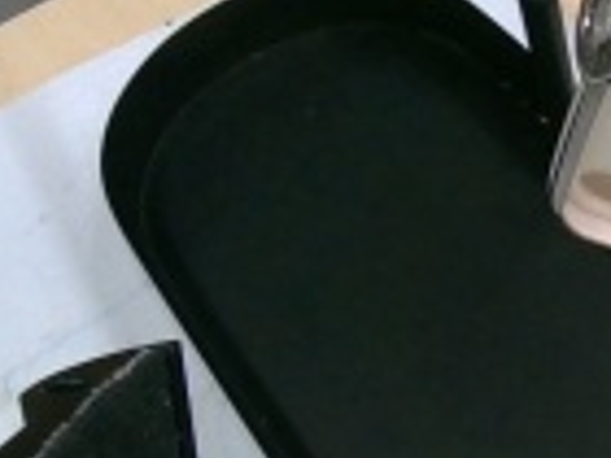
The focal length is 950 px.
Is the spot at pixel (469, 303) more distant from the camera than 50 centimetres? no
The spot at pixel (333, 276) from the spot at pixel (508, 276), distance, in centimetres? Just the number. 6.3
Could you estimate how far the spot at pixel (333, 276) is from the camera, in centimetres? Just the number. 34.7
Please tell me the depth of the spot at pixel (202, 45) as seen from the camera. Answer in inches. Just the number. 16.5
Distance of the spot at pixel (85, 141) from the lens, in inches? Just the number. 17.1
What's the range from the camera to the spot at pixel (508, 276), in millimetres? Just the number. 322
